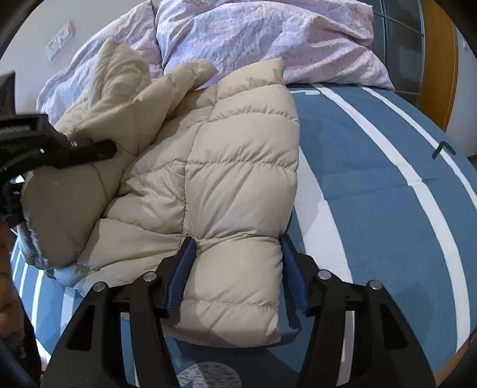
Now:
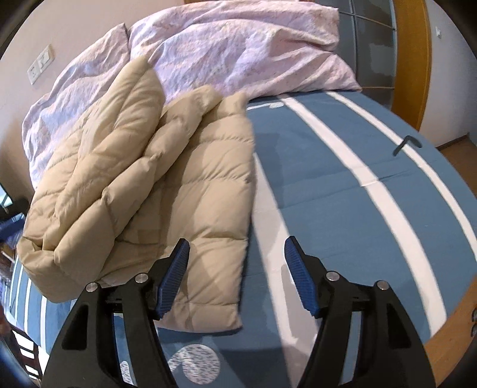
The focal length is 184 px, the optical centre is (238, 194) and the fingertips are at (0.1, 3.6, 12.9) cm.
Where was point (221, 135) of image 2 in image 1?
[263, 107]
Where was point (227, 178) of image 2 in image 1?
[276, 165]
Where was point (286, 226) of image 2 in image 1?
[333, 222]
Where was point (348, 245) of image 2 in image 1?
[397, 247]
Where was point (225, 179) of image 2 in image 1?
[273, 166]
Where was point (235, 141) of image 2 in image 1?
[281, 117]
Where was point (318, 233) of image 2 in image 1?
[368, 232]
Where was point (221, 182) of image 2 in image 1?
[267, 168]
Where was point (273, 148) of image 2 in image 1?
[314, 134]
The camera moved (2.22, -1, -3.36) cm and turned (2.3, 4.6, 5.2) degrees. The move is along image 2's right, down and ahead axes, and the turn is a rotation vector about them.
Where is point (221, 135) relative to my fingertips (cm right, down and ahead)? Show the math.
In image 1: (263, 107)
Lens distortion: too large to triangulate
Estimated depth ≈ 16.6 cm
Right of the camera ≈ -1.5 cm
Down from the camera ≈ -5.5 cm
From the fingertips = (right, down, depth) − fingertips = (-1.5, -5.5, 16.6) − (0.1, 3.6, 12.9) = (-1.6, -9.1, 3.7) cm
If I closed now, would that point be between the fingertips? no
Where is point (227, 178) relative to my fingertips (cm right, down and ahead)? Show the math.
In image 1: (276, 165)
Lens distortion: small
Corrected for the turn = (276, 165) rotated by (-2.3, -4.6, -5.2) degrees = (258, 170)
Shift in x = 258 − 227 = 31 px
Pixels from centre = 258 − 238 = 20 px
Depth = (focal length × move right − pixels from centre × move ahead) ÷ shift = (184 × 2.22 − 20 × (-3.36)) ÷ 31 = (408.48 − (-67.2)) ÷ 31 = 475.68 ÷ 31 = 15.3 cm
Right of the camera = (x − centre x) × depth ÷ focal length = (227 − 238) × 15.3 ÷ 184 = -0.9 cm
Down from the camera = (y − centre y) × depth ÷ focal length = (178 − 194) × 15.3 ÷ 184 = -1.3 cm
From the fingertips = (right, down, depth) − fingertips = (-0.9, -1.3, 15.3) − (0.1, 3.6, 12.9) = (-1.0, -4.9, 2.4) cm
If I closed now, would that point be between the fingertips? no
